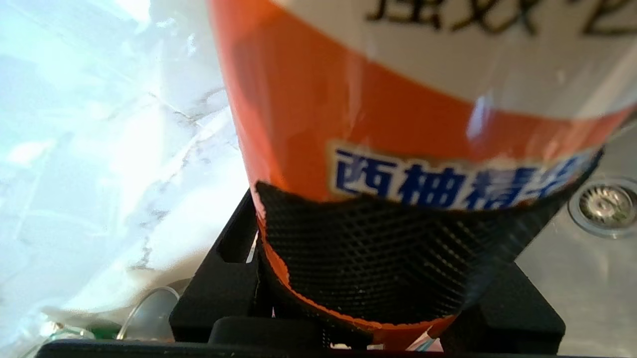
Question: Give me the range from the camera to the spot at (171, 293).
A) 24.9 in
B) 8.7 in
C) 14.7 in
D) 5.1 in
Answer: A)

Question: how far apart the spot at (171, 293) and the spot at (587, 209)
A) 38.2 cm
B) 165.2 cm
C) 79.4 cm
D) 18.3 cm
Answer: C)

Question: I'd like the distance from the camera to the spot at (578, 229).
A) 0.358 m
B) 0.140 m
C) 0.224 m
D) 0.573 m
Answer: D)

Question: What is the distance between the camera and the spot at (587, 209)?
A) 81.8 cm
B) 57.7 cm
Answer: B)

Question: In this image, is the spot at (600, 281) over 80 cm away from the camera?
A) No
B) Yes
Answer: A)

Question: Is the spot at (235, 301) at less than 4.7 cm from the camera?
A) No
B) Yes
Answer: A)

